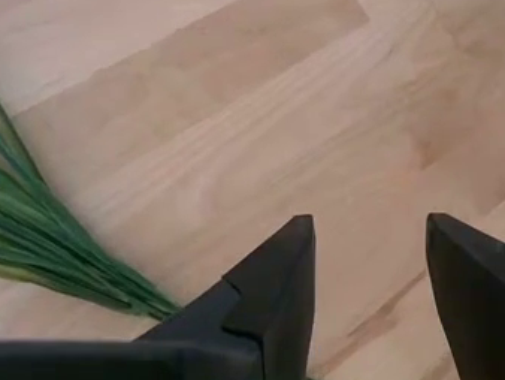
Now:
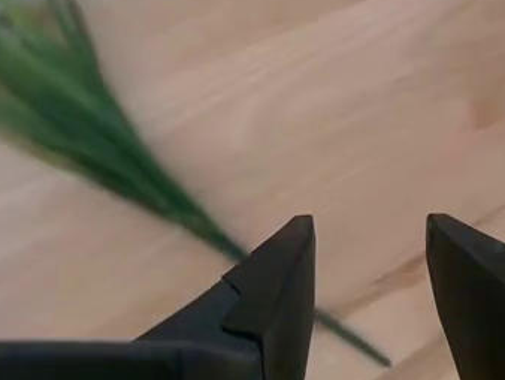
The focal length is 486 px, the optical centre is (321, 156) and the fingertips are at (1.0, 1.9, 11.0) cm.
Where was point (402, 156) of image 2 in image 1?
[359, 204]
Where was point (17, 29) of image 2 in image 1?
out of view
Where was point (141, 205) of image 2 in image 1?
[102, 306]
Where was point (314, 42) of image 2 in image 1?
[254, 111]
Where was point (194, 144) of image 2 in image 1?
[149, 231]
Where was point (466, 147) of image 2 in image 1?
[419, 184]
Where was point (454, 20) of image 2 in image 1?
[384, 67]
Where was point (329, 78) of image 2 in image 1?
[274, 142]
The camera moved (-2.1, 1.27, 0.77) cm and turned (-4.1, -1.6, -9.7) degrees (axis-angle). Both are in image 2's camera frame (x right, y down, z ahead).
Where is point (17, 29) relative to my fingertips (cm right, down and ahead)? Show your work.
In image 1: out of view, so can't triangulate
Depth by eye: about 21.3 cm
Right of the camera: about -13.5 cm
Down from the camera: about -5.6 cm
Offset = (right, down, depth) - fingertips = (-13.5, -5.6, 21.3) - (1.0, 1.9, 11.0) = (-14.5, -7.5, 10.3) cm
Between the fingers? no
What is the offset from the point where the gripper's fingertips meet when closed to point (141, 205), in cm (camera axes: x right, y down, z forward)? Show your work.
In image 1: (102, 306)
Lens distortion: small
Corrected for the turn = (102, 306) rotated by (4.1, 1.6, 9.7) degrees = (103, 231)
Shift in x = 103 - 141 = -38 px
Pixels from centre = 103 - 321 = -218 px
Depth = (focal length * move right - pixels from centre * move ahead) / shift = (486 * (-2.1) - (-218) * 0.77) / (-38) = (-1020.6 - (-167.86)) / (-38) = -852.74 / (-38) = 22.4 cm
Right of the camera = (x - centre x) * depth / focal length = (141 - 321) * 22.4 / 486 = -8.3 cm
Down from the camera = (y - centre y) * depth / focal length = (205 - 156) * 22.4 / 486 = 2.3 cm
Offset = (right, down, depth) - fingertips = (-8.3, 2.3, 22.4) - (1.0, 1.9, 11.0) = (-9.3, 0.4, 11.4) cm
Between the fingers? no
